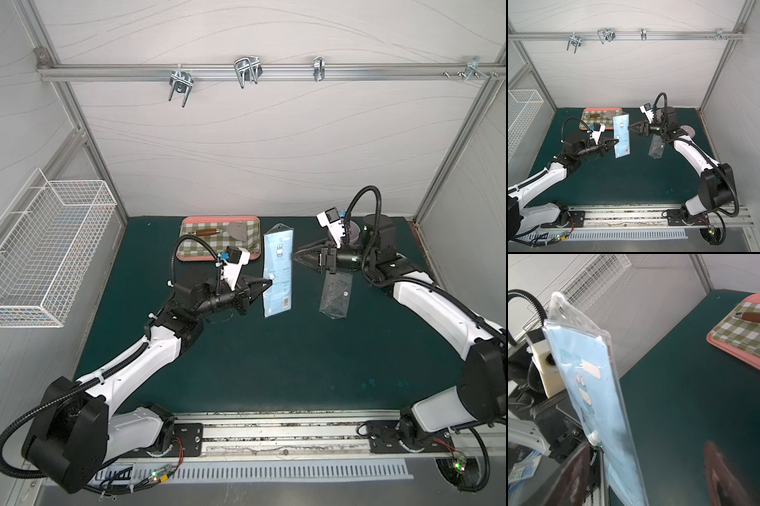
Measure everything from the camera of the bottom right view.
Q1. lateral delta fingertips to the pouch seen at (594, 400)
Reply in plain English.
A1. Centering the tool tip on the pouch seen at (594, 400) calls for a sideways translation of 3.6 cm to the left.

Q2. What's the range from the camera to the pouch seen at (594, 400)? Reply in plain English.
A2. The camera sees the pouch seen at (594, 400) at a depth of 11.1 cm.

